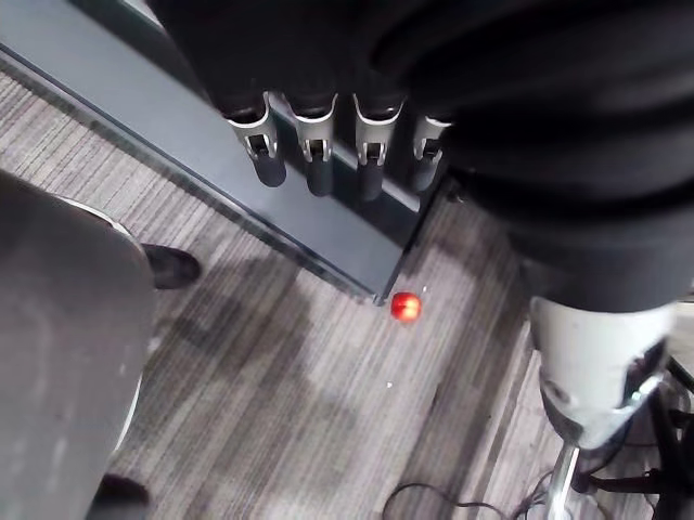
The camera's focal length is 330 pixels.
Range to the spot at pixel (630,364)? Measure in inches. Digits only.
4.5
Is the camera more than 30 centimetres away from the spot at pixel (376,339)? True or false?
true
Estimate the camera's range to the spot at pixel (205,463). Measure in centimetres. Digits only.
55.4
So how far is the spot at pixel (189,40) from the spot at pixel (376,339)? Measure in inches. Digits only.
25.6
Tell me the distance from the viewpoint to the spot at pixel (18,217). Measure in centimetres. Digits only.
15.2
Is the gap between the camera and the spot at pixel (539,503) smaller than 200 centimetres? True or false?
true
